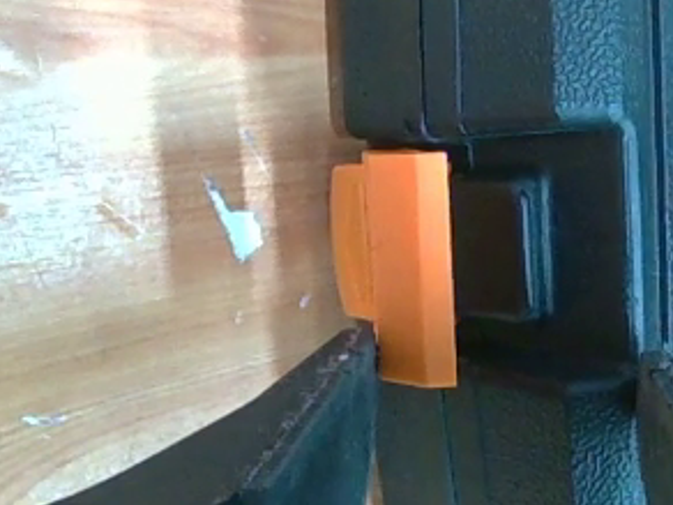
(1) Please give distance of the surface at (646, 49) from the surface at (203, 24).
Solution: Approximately 79 mm.
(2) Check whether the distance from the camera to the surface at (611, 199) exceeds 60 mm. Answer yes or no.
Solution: Yes.
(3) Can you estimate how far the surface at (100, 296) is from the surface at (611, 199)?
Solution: Approximately 88 mm.
